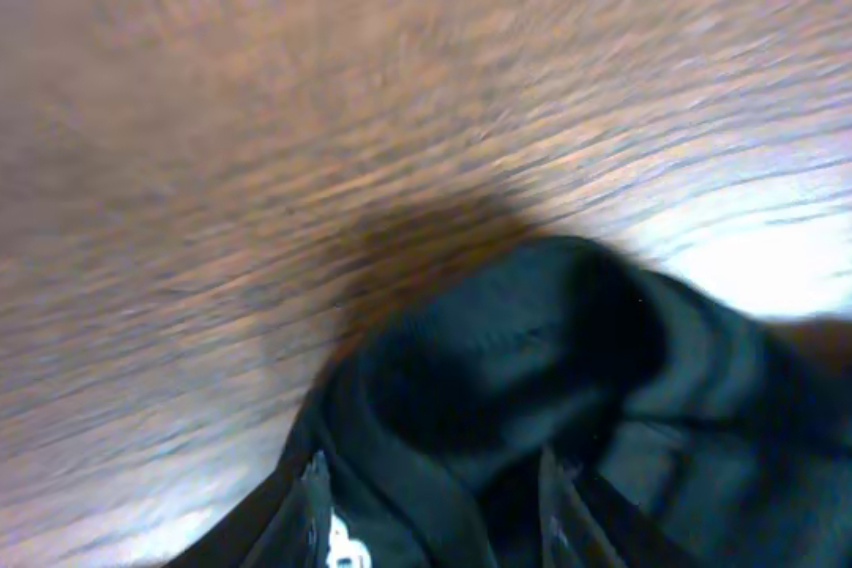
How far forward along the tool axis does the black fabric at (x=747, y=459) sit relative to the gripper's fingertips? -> 0.2 inches
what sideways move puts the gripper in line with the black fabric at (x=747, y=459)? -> 2.5 inches right
